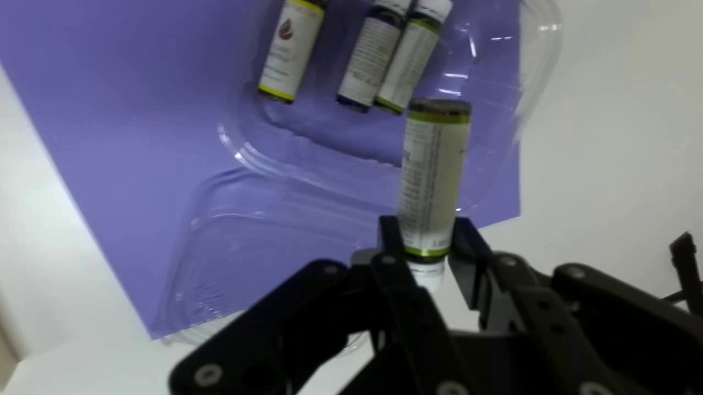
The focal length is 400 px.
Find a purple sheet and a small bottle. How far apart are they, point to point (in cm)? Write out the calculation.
Purple sheet: pixel (110, 120), depth ≈ 24.6 cm
Small bottle: pixel (434, 175), depth ≈ 15.0 cm
Gap in the image plane ≈ 18.3 cm
Depth gap = 24.6 − 15.0 = 9.6 cm
Straight-line distance = √(gap in the image plane² + depth gap²) = √(18.3² + 9.6²) = 20.7 cm
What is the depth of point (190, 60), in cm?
24.7
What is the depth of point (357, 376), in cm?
8.5
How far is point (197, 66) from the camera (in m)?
0.249
